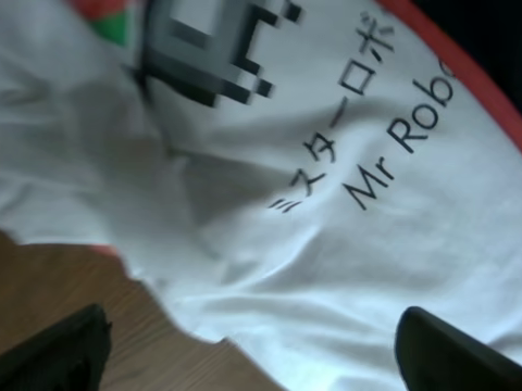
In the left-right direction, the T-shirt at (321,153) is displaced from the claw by 1.2 in right.
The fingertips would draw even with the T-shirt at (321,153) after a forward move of 3.2 in.
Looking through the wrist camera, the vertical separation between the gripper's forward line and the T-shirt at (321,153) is 0.9 in up.
